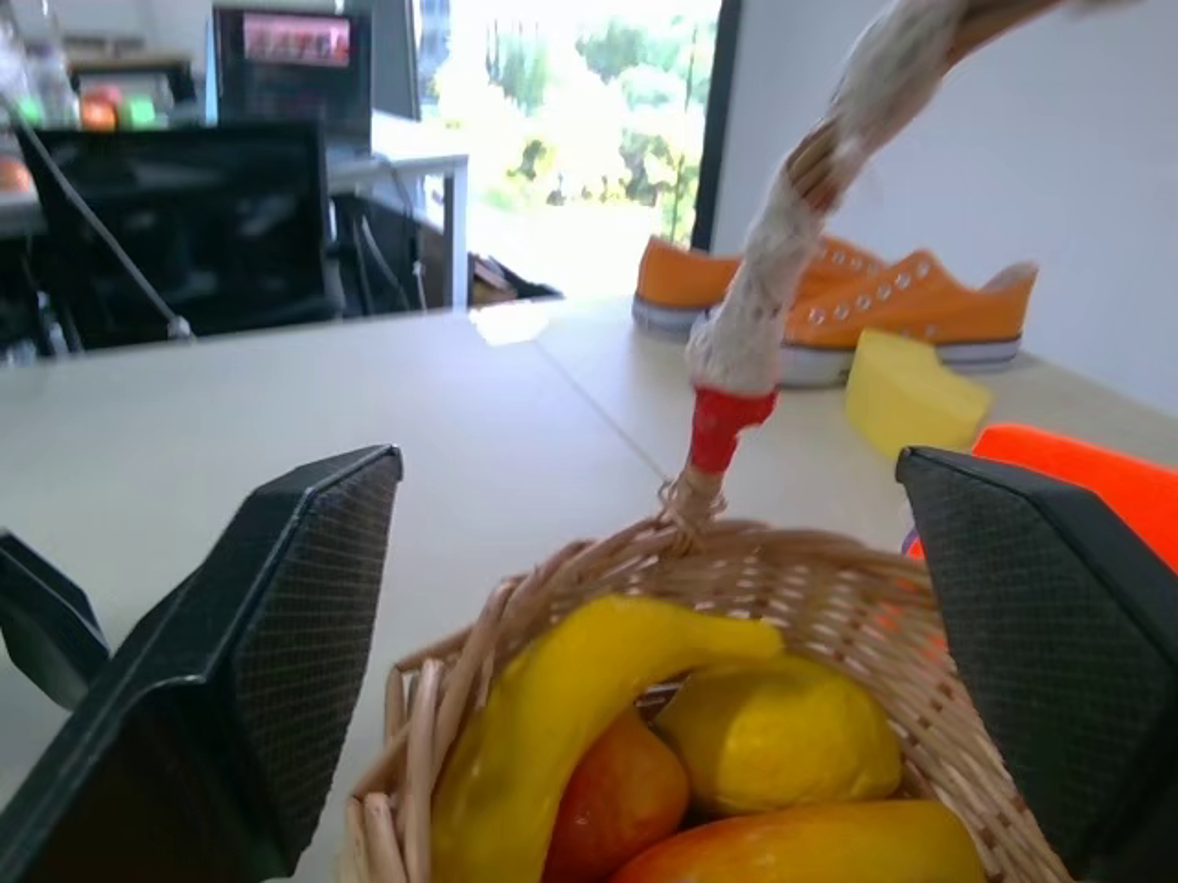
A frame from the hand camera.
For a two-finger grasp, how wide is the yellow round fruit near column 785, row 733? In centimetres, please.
approximately 3.8cm

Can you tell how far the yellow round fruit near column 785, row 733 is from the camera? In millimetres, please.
approximately 213mm

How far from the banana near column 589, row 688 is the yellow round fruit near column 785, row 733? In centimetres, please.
approximately 6.7cm

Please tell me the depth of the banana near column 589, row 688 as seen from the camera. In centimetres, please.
approximately 18.8cm

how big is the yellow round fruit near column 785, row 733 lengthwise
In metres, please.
approximately 0.069m

